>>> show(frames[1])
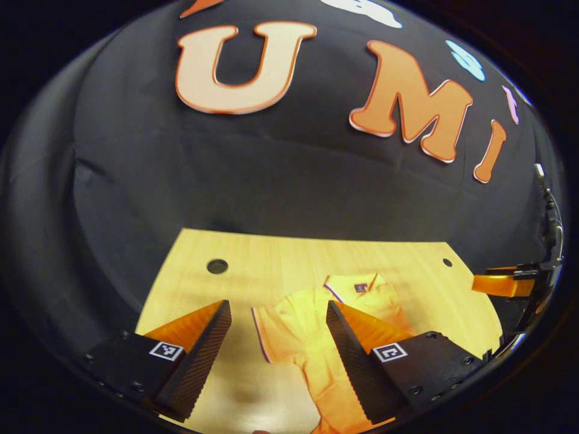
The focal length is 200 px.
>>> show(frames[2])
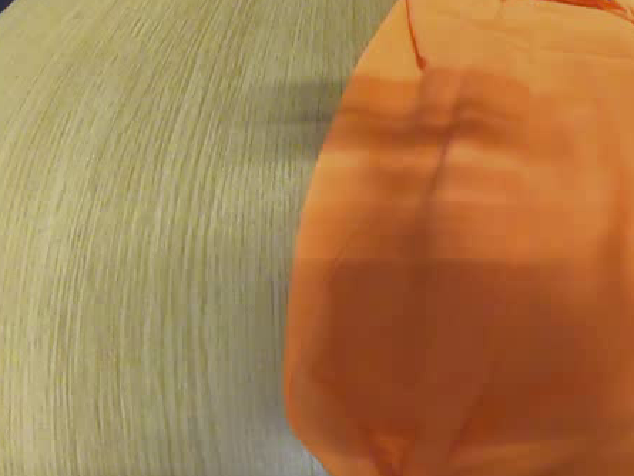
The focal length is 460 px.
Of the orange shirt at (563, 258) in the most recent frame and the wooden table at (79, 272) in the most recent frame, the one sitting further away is the wooden table.
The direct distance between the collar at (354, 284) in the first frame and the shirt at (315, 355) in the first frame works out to 22.9 cm.
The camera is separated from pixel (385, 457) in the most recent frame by 12.0 cm.
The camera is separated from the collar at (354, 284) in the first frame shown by 44.2 cm.
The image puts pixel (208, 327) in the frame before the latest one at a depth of 9.7 cm.
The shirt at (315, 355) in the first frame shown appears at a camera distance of 27.2 cm.
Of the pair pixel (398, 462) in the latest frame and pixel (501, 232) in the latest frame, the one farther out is pixel (501, 232) in the latest frame.
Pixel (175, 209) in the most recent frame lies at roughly 18.1 cm from the camera.
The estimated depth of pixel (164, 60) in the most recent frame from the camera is 23.4 cm.
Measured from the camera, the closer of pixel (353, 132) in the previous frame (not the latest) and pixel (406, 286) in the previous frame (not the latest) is pixel (353, 132) in the previous frame (not the latest).
